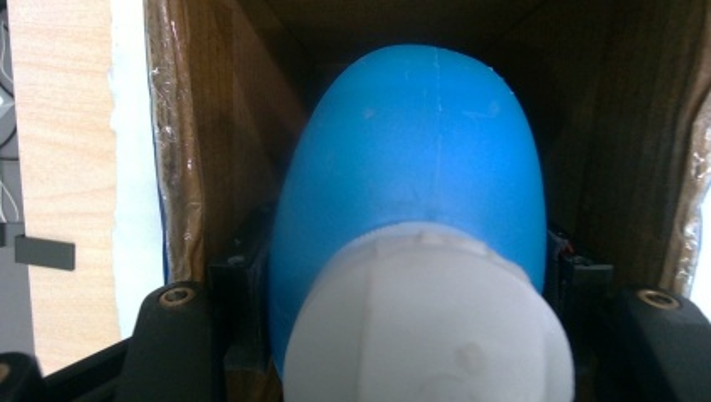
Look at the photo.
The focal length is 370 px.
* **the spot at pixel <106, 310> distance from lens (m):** 0.273
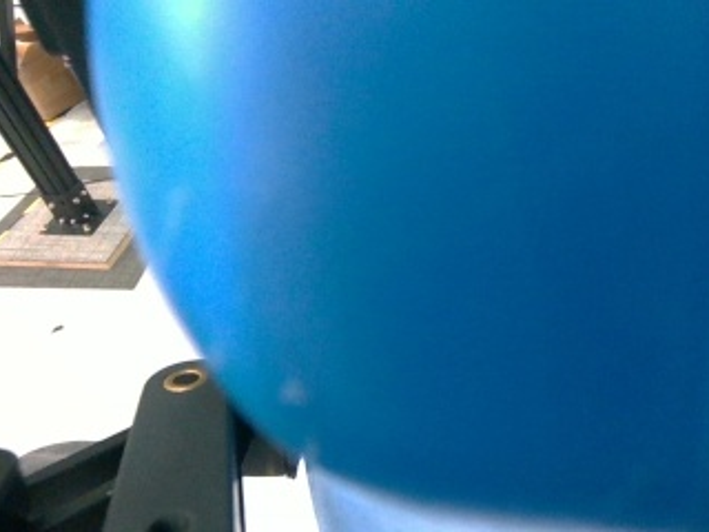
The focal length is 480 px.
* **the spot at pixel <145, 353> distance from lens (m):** 1.228
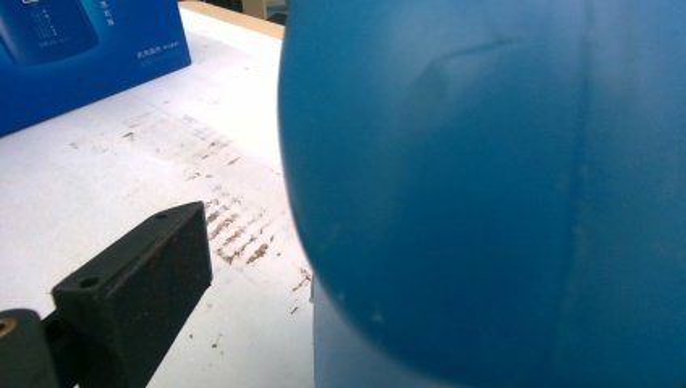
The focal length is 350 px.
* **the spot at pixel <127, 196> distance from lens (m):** 0.245
